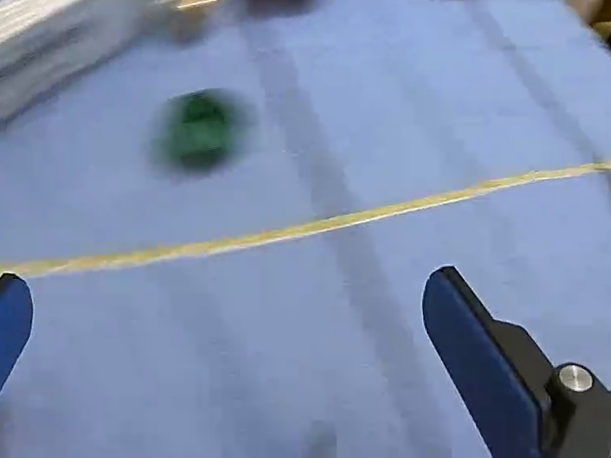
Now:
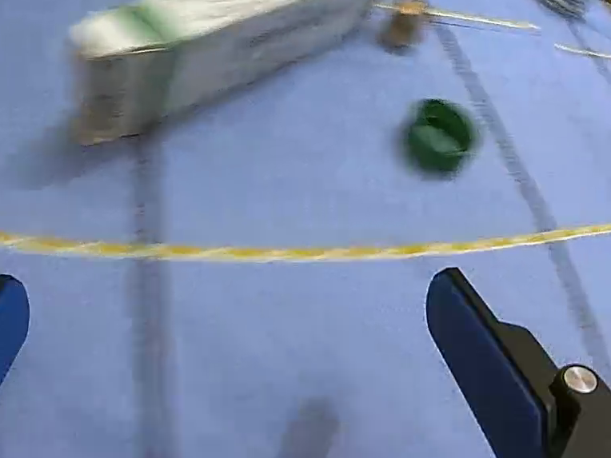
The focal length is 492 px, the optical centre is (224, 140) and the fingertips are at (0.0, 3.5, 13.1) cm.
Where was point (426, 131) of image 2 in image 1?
[185, 128]
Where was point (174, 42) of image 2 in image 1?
out of view
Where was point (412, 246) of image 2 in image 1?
[155, 250]
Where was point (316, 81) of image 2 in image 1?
[93, 91]
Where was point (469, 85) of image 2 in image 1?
[265, 66]
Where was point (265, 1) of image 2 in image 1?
out of view
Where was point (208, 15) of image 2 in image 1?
out of view
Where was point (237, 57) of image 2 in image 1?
out of view
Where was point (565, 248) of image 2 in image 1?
[365, 233]
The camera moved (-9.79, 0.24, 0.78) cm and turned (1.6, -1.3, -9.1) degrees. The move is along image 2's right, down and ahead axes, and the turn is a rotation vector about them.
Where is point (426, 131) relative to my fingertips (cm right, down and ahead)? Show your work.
In image 1: (185, 128)
Lens distortion: small
Without the rotation = (185, 128) rotated by (-1.6, 1.3, 9.1) degrees = (197, 137)
Shift in x = 197 - 426 = -229 px
Pixels from centre = 197 - 224 = -27 px
Depth = (focal length * move right - pixels from centre * move ahead) / shift = (492 * (-9.79) - (-27) * 0.78) / (-229) = (-4816.68 - (-21.06)) / (-229) = -4795.62 / (-229) = 20.9 cm
Right of the camera ≈ 9.1 cm
Down from the camera ≈ -0.4 cm
Offset = (right, down, depth) - fingertips = (9.1, -0.4, 20.9) - (0.0, 3.5, 13.1) = (9.1, -3.9, 7.8) cm
Is that point where the fingertips would close? no
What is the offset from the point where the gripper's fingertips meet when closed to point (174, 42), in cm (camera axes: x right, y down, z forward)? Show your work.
In image 1: out of view, so can't triangulate
Depth ≈ 14.7 cm
Right of the camera = (x - centre x) * depth / focal length = (174 - 224) * 14.7 / 492 = -1.5 cm
Down from the camera = (y - centre y) * depth / focal length = (42 - 140) * 14.7 / 492 = -2.9 cm
Offset = (right, down, depth) - fingertips = (-1.5, -2.9, 14.7) - (0.0, 3.5, 13.1) = (-1.5, -6.4, 1.6) cm
Is that point where the fingertips would close? no
